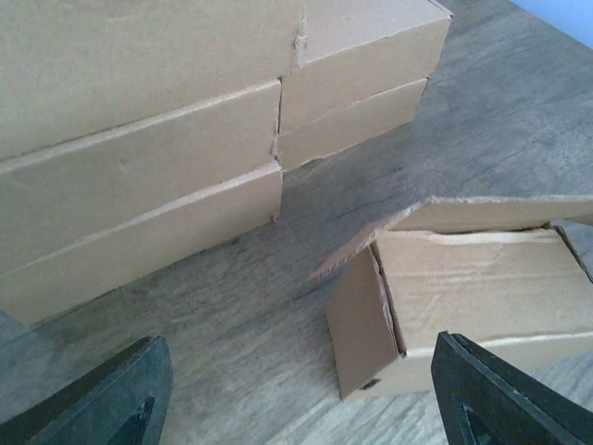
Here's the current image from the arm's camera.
1. Estimate how far from the lens point (446, 146) is. (Unit: cm) A rough figure will do. Just the number.
37
2. So how far away from us is point (273, 91) in this picture, in cm? A rough figure will do. Just the number.
20
3. how far is it point (305, 236) to point (446, 146)
(Unit: cm) A rough figure will do. Just the number.
19
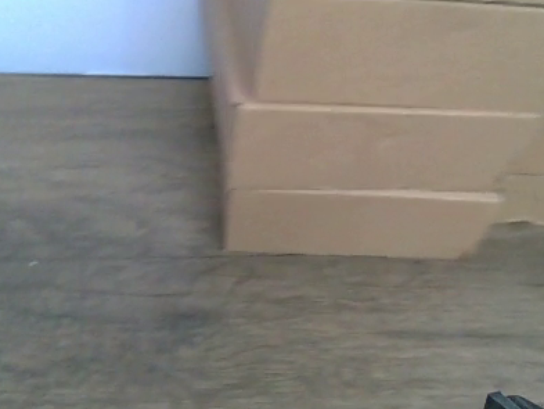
4. Estimate how far from the lens point (457, 190) is. (Unit: cm) A rough figure will do. Just the number.
37
5. So how far away from us is point (38, 379) in this picture, in cm? A rough figure will do. Just the number.
30
6. how far is it point (348, 104) to point (38, 379)
(Unit: cm) A rough figure will do. Just the number.
24
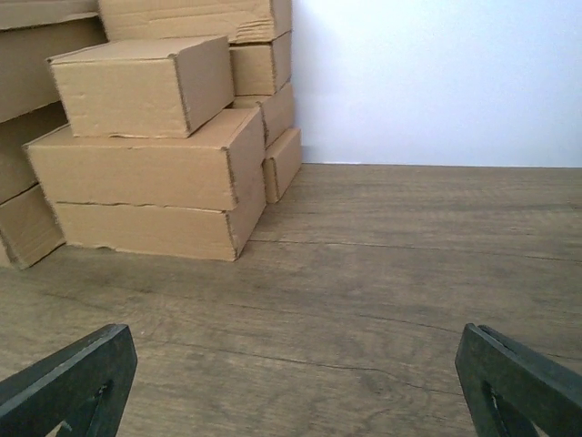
7. Estimate how far from the lens point (342, 250) is. (Unit: cm) A rough figure will do. Just the number.
32
8. So how far away from us is point (425, 301) in this picture, in cm? A rough figure will do. Just the number.
26
9. how far is it point (425, 301) to point (401, 119)
(Unit: cm) A rough figure will do. Just the number.
28
